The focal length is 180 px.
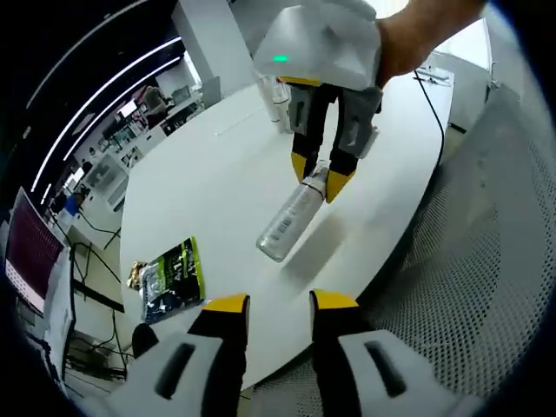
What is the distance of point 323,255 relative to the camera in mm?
206

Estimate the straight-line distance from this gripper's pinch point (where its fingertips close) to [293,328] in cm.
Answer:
8.5

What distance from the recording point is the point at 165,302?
8.42 inches

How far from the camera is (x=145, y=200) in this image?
17.69 inches

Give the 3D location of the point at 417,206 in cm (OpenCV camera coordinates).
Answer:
(18.7, -0.4, 20.1)

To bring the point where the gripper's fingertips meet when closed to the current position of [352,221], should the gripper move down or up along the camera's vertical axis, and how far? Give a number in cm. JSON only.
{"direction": "up", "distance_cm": 3.5}

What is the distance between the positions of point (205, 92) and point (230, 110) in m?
1.58

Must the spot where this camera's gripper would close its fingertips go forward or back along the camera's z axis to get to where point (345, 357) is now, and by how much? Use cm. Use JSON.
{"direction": "back", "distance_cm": 8.0}

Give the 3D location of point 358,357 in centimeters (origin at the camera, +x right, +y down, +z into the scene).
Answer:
(2.6, 5.0, 4.2)

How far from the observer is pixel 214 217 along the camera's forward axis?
30.1cm

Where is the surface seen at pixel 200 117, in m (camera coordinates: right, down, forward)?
(-0.448, -0.505, 0.853)

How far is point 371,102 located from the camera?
4.35 inches

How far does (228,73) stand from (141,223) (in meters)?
2.82

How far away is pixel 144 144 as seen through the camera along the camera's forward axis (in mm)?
1715

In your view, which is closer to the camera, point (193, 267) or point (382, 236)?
point (382, 236)

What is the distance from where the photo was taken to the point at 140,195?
493 millimetres

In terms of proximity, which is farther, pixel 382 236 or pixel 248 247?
pixel 248 247

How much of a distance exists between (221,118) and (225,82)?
7.546ft

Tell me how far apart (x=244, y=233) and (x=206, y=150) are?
360 millimetres

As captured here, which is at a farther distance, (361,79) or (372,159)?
(372,159)

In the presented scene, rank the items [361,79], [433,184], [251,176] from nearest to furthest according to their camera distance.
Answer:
1. [361,79]
2. [433,184]
3. [251,176]

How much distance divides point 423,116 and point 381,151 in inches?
9.44

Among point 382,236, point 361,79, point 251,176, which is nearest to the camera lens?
point 361,79

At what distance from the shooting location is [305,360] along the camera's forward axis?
14.0 centimetres

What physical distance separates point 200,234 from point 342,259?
0.738 feet

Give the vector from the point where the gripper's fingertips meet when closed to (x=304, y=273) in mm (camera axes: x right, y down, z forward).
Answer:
(29, 23, 75)

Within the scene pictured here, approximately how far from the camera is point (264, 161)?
36.0 centimetres
